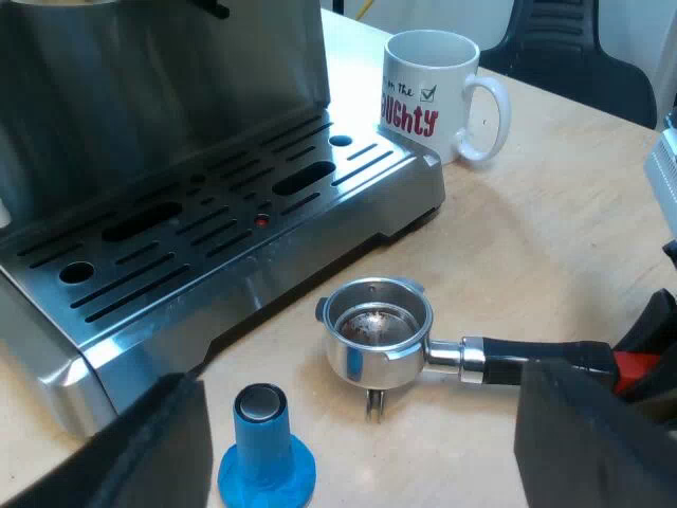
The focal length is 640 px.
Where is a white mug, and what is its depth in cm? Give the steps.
Position in the image: (436, 93)
Edge pixels: (442, 161), (449, 32)
Size in pixels = √((449 − 442)² + (161 − 32)²) = 129 px
True size ≈ 11.4 cm
Distance from the camera = focal length × true size ÷ size in pixels = 640 × 11.4 ÷ 129 = 56.6 cm
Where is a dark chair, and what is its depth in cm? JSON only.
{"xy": [571, 48], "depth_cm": 113.4}
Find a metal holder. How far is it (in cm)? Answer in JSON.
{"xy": [377, 330], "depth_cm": 36.1}
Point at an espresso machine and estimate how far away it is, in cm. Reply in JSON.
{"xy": [190, 212], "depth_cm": 42.9}
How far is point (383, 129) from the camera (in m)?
0.522
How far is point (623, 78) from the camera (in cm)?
108.5
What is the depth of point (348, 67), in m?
0.740
